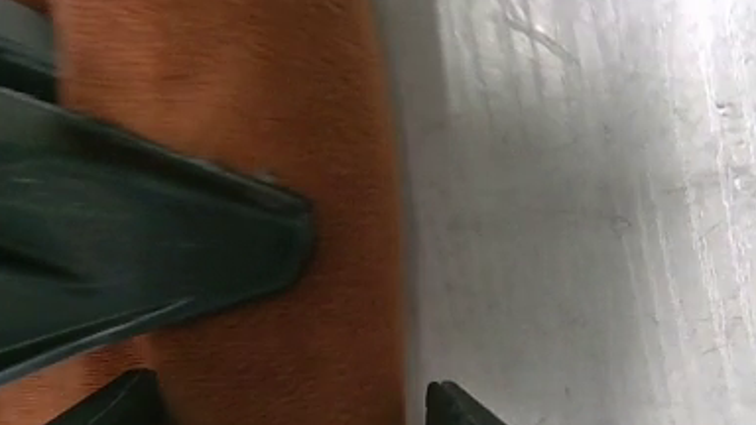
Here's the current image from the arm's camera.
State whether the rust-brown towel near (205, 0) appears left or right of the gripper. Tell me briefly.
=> Aligning the TCP with the rust-brown towel near (205, 0) requires a shift to the left.
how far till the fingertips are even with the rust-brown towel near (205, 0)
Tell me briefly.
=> To be level with the rust-brown towel near (205, 0), the gripper must still advance 26 millimetres.
